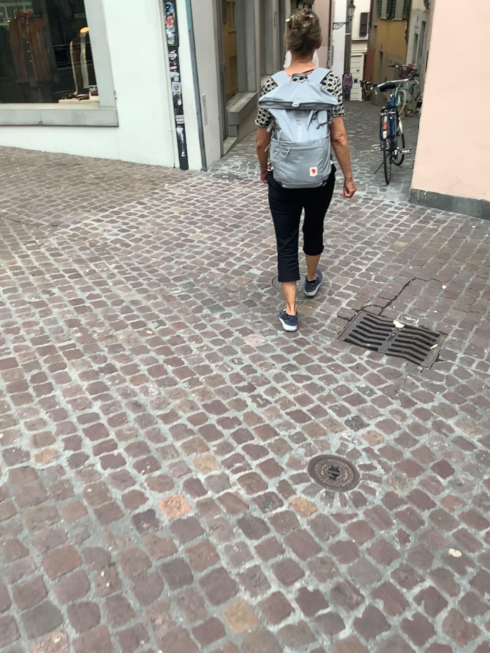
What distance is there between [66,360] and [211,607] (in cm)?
150

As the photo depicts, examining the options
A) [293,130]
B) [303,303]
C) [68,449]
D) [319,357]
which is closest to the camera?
[68,449]

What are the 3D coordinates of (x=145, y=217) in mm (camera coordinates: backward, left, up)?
(-4582, 831, 867)

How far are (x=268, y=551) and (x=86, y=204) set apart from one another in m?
3.83

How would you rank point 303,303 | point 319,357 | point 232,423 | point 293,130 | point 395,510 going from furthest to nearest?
1. point 303,303
2. point 319,357
3. point 293,130
4. point 232,423
5. point 395,510

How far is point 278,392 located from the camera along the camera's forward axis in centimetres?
256

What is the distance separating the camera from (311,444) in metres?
2.27

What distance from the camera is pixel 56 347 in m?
2.79

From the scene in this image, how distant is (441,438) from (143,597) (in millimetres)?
1394

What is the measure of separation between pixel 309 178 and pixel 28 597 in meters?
2.07

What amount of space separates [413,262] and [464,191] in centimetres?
115

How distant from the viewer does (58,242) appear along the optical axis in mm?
4055

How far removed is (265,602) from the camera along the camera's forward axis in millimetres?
1611

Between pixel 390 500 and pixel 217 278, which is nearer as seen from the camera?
pixel 390 500

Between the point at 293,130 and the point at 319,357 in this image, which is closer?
the point at 293,130

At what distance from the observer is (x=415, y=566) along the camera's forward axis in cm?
176

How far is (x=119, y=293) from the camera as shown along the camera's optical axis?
3.39 meters

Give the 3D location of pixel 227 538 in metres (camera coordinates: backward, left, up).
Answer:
(-1.81, 0.06, -0.73)

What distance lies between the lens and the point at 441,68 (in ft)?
14.2

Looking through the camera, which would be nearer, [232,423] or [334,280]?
[232,423]

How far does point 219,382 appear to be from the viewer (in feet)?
8.54

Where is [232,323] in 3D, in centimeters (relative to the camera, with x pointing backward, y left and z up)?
(-312, 7, -3)

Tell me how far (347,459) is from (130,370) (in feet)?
3.67
